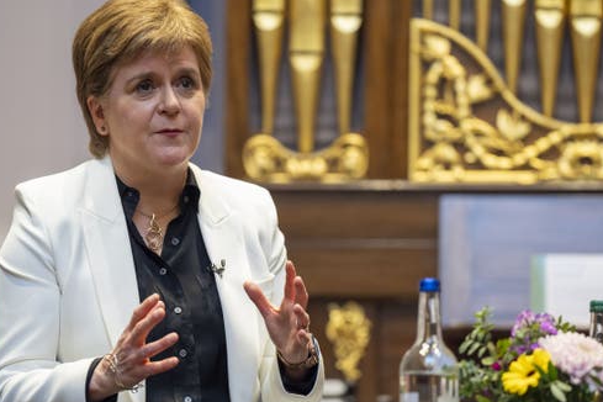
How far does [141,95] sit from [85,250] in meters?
0.31

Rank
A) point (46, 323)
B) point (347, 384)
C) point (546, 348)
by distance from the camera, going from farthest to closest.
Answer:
point (347, 384) > point (46, 323) > point (546, 348)

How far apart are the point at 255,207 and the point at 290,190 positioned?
469cm

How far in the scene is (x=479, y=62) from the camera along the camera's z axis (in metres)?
9.92

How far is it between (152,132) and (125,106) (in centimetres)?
7

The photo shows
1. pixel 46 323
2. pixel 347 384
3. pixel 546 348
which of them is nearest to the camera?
pixel 546 348

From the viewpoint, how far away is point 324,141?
32.8 ft

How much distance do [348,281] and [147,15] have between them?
508 cm

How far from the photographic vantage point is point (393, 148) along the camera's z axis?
984 centimetres

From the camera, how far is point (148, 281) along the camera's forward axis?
469cm

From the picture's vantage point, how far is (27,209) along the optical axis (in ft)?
15.3

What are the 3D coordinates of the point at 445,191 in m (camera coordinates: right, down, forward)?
(0.52, -0.03, 9.67)

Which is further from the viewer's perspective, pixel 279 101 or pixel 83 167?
pixel 279 101

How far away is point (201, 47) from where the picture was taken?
481 cm

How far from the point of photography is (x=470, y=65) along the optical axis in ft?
32.6

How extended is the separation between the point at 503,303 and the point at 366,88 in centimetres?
99

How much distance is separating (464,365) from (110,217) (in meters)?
1.01

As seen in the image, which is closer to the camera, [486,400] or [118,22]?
[486,400]

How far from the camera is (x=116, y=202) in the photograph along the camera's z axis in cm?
476

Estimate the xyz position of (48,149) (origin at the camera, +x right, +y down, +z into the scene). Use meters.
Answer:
(-0.72, -0.15, 7.54)

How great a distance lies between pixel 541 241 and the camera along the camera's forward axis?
9540mm

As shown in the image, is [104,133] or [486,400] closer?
[486,400]

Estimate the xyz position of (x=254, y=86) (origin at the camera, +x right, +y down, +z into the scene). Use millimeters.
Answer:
(-177, -431, 10060)
